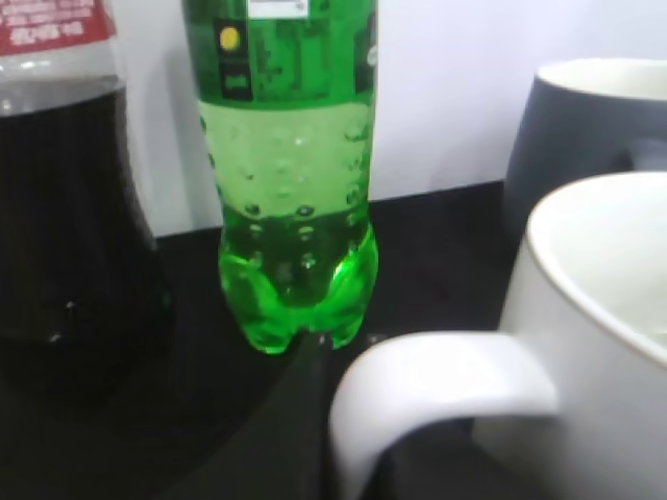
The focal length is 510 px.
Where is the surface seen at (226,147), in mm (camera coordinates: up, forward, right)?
(26, 157, -33)

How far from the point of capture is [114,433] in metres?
0.159

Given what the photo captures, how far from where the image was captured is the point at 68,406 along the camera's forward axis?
0.168 meters

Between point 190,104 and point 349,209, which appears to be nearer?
point 349,209

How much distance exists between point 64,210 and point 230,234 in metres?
0.052

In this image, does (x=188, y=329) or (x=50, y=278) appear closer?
(x=50, y=278)

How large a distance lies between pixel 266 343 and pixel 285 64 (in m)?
0.099

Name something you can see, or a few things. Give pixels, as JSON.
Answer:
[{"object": "white handle", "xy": [438, 390]}]

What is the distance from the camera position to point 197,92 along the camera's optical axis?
15.6 cm

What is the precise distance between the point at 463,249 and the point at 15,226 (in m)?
0.188

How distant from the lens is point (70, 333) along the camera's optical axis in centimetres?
16.0

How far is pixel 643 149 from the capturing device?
0.591 ft

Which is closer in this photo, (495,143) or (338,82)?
(338,82)

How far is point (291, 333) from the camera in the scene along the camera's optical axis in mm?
183

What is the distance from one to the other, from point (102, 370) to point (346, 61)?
0.412 feet

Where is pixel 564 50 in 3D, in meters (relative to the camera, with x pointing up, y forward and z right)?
(0.109, 0.310, 0.138)

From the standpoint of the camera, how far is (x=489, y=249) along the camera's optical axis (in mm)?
252

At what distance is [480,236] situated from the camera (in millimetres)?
264
